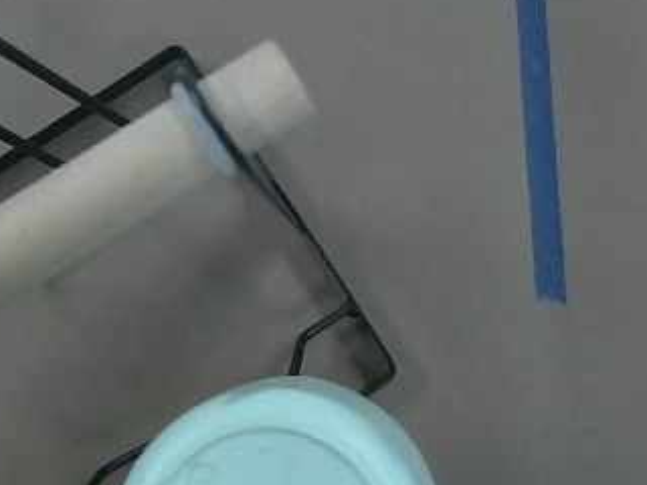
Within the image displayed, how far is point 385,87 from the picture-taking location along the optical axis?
31.7 cm

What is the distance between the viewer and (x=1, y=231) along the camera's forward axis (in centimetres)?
14.5

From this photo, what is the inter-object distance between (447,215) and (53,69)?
0.143 meters

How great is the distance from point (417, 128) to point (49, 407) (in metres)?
0.154

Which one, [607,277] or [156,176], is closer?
[156,176]

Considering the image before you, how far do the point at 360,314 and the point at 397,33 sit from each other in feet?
0.314

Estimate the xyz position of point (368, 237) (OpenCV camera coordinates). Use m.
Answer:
(0.015, -0.002, 0.315)

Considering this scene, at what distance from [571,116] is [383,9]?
0.073 metres

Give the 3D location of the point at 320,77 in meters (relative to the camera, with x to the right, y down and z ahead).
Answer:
(-0.001, -0.056, 0.318)

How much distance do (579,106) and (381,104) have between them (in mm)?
66

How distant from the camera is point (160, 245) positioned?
0.314 meters

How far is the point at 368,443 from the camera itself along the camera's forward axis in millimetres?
161

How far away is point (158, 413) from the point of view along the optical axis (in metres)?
0.311

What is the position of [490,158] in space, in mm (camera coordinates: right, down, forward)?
(56, -28, 316)

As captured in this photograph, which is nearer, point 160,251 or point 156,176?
point 156,176

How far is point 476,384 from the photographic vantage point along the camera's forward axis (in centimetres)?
31.2

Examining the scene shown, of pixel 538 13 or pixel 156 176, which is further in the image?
pixel 538 13

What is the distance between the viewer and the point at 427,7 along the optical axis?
31.8cm

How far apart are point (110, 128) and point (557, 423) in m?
0.178

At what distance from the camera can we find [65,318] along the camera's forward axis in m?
0.313

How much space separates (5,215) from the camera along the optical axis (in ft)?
0.481
